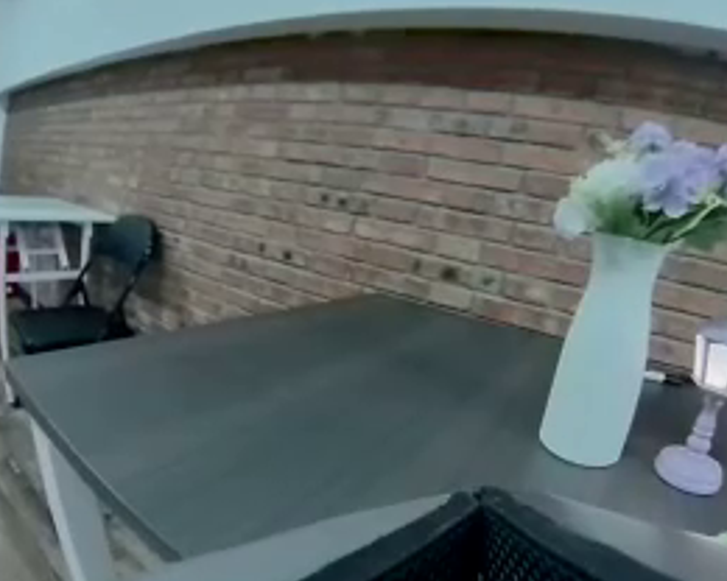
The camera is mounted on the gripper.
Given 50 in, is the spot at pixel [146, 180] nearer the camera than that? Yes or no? No.
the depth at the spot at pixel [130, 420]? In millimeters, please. Looks like 378 mm.
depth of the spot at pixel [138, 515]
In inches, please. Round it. 11 in, roughly.
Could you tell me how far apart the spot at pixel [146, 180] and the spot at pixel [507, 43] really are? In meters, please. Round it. About 1.45 m, straight-line.
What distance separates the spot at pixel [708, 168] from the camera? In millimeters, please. Around 271 mm.
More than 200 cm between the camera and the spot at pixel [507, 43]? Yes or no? No.
